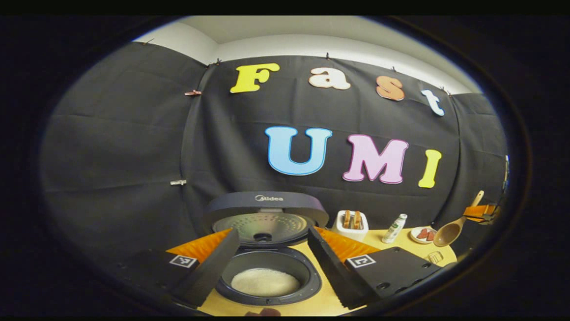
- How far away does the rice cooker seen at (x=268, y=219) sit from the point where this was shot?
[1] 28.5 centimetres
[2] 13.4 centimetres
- 1
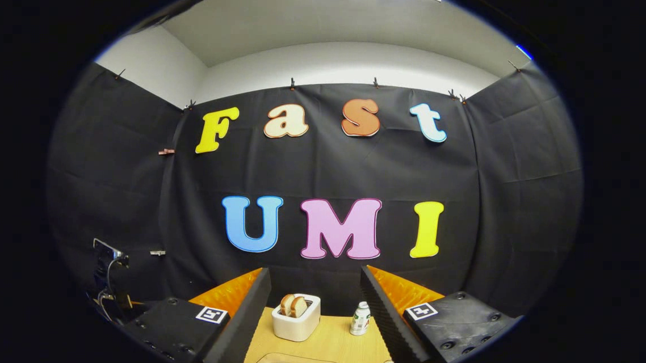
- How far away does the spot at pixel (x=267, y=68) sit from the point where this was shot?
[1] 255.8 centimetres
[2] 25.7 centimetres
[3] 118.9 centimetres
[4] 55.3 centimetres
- 3
